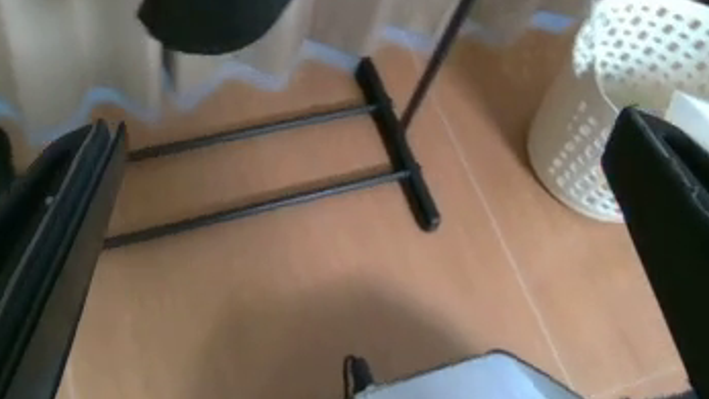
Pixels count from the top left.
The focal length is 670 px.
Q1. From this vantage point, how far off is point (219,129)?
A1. 136.1 centimeters

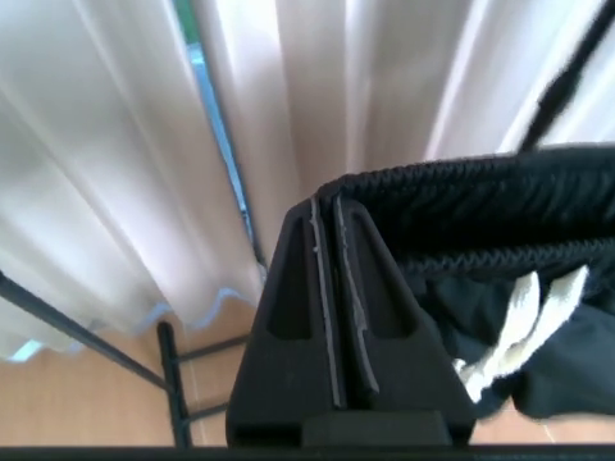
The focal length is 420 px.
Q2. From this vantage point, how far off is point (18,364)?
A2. 124.1 centimeters

